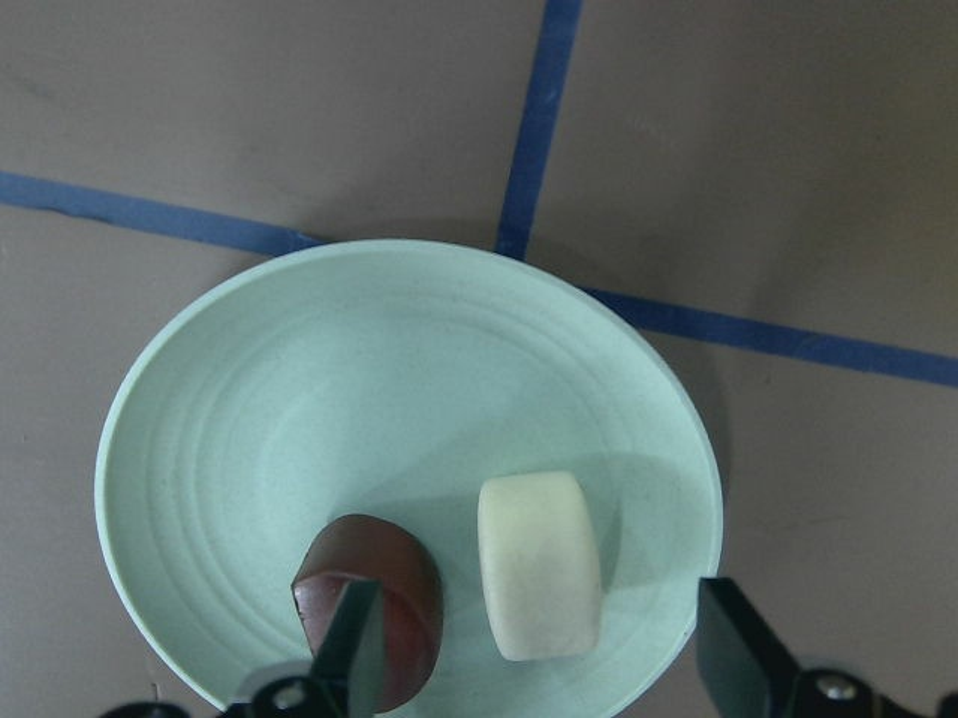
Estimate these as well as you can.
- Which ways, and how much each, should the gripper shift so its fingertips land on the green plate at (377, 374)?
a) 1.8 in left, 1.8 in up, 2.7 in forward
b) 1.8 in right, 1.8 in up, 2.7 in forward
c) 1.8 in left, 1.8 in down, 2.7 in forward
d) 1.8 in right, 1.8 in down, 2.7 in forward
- a) 1.8 in left, 1.8 in up, 2.7 in forward
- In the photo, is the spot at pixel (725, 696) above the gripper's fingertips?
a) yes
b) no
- b) no
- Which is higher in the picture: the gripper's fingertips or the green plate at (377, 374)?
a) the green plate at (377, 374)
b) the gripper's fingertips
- a) the green plate at (377, 374)
